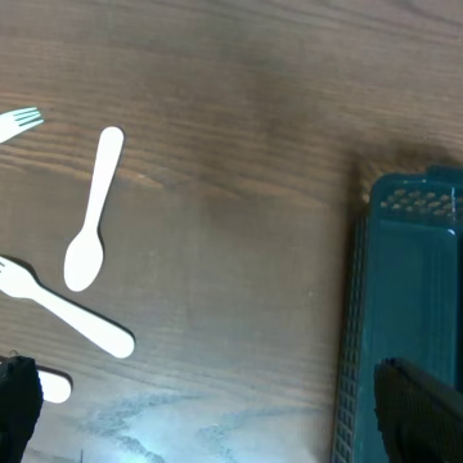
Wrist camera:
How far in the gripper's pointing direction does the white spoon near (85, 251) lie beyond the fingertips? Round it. Roughly 11 inches ahead of the tips.
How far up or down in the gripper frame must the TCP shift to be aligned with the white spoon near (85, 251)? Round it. It's 5 inches down in the gripper's frame.
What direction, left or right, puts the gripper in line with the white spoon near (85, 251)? Left, that's it.
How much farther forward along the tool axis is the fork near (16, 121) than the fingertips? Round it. Close to 14 inches.
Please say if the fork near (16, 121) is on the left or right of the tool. Pretty sure it's left.
